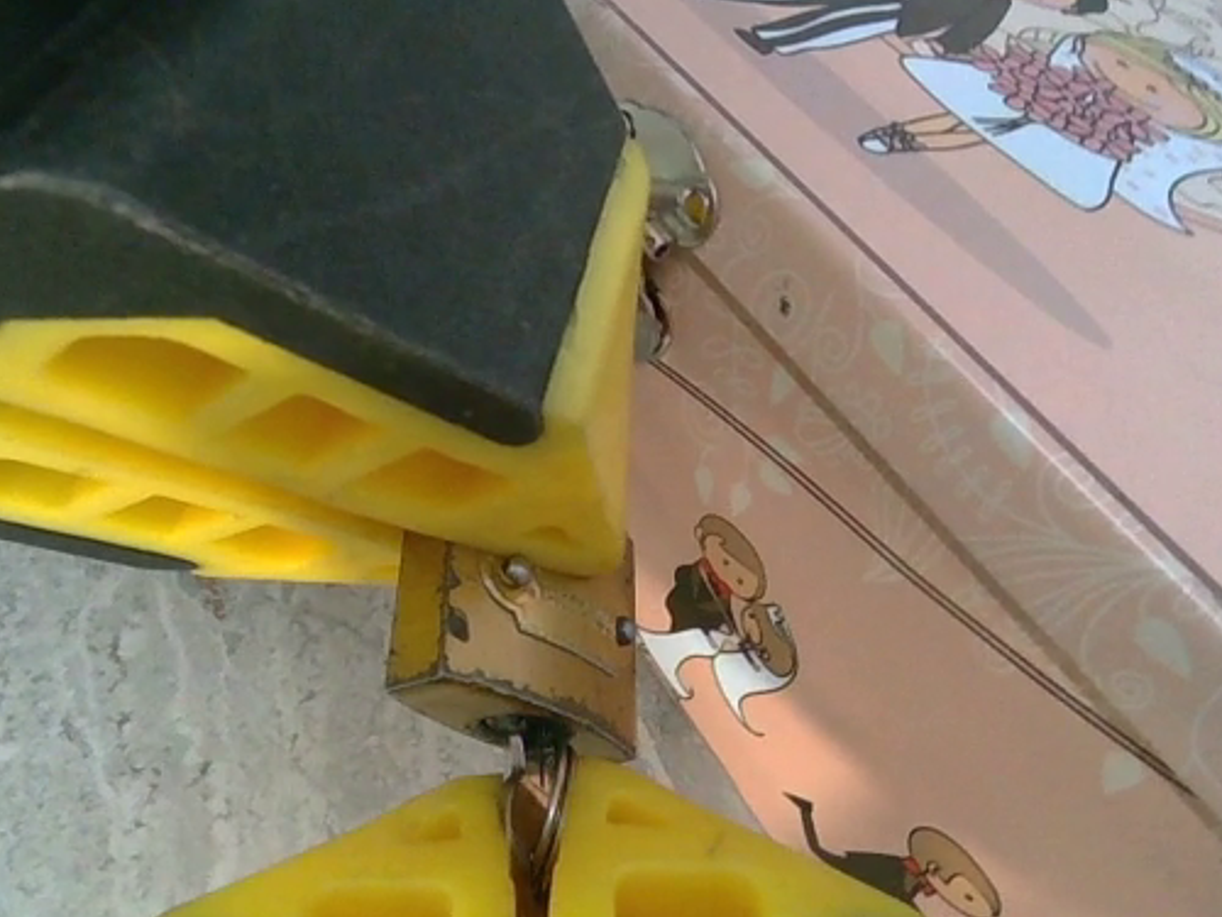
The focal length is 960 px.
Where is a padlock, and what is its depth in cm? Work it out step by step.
Location: (509, 646)
Edge pixels: (509, 737), (518, 559)
Size in pixels = √((518 - 509)² + (737 - 559)²) = 178 px
Actual size ≈ 1.7 cm
Distance = focal length · actual size / size in pixels = 960 · 1.7 / 178 = 9.2 cm
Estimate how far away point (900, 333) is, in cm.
9.8
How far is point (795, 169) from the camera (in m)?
0.109
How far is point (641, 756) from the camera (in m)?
0.154
